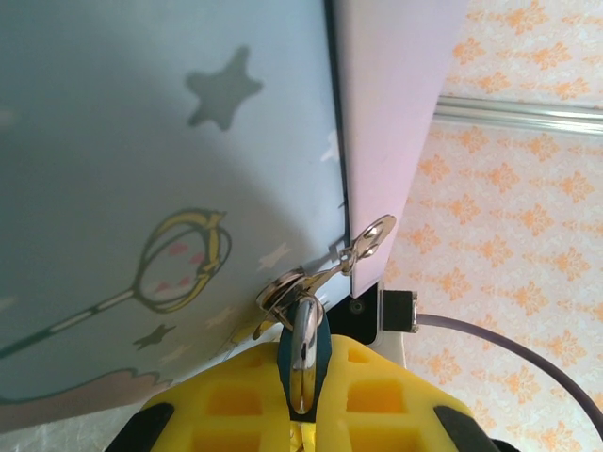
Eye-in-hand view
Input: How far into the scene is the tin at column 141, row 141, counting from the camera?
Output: 4 centimetres
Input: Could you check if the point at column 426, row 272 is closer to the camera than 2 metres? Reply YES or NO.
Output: YES
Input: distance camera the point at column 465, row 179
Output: 70 centimetres
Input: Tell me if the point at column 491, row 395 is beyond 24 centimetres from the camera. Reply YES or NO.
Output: YES
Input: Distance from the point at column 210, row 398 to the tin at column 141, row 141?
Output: 5 centimetres
